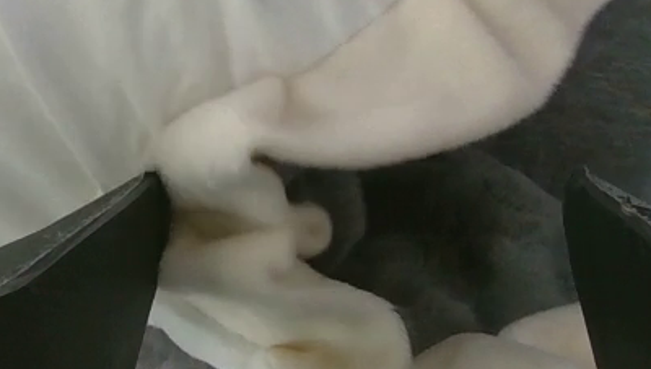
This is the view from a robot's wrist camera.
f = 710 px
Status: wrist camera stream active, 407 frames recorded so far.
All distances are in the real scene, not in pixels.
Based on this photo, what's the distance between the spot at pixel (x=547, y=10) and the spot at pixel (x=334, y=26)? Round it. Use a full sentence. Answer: The spot at pixel (x=334, y=26) lies at a distance from the spot at pixel (x=547, y=10) of about 5 centimetres.
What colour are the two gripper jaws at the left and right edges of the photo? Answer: The gripper jaws are black.
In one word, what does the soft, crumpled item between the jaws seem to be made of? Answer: Fabric
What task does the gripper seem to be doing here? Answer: It seems to be handling or picking up a soft, crumpled item.
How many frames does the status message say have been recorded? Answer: 407 frames
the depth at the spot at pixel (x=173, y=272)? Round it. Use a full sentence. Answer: From the look of it, the spot at pixel (x=173, y=272) is 16 centimetres from the camera.
